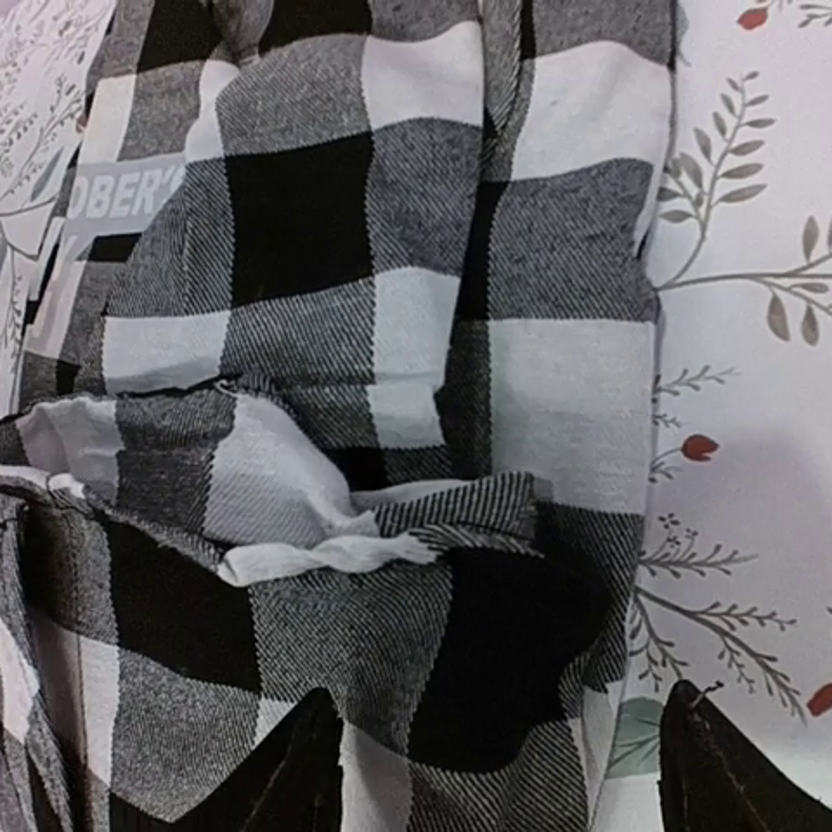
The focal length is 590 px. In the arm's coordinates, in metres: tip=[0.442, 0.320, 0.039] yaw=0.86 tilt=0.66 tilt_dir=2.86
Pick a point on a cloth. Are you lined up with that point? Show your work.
Cloth: pixel (394, 250)
Where the gripper would land if lowered straight down: (500, 715)
Gap right in the picture ≈ -0.021 m
Gap up in the picture ≈ 0.089 m
Picture right, in the arm's axes = (cos(yaw), sin(yaw)) = (cos(0.86), sin(0.86)) = (0.652, 0.758)
Picture up, in the arm's axes = (-sin(yaw), cos(yaw)) = (-0.758, 0.652)
Move = gap right × picture right + gap up × picture up = -0.021 × (0.652, 0.758) + 0.089 × (-0.758, 0.652) = (-0.081, 0.042) m
Goal = tip + move = (0.442, 0.320) + (-0.081, 0.042) = (0.361, 0.362) m
Length of the move = √((-0.081)² + 0.042²) = 0.091 m
Lined up (within 0.02 m)? 0.091 ≥ 0.02, so no
